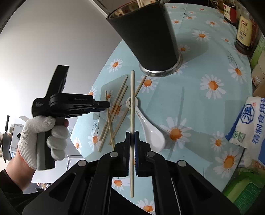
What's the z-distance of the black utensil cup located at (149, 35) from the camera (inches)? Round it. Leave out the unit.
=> 5
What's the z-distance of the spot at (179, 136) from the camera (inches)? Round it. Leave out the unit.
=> 7
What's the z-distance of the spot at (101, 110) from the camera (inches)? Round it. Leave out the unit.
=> 10
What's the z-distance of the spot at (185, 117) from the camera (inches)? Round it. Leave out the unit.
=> 7
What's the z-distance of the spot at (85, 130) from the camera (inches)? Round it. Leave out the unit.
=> 12
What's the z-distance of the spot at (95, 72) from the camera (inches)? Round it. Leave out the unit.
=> 56
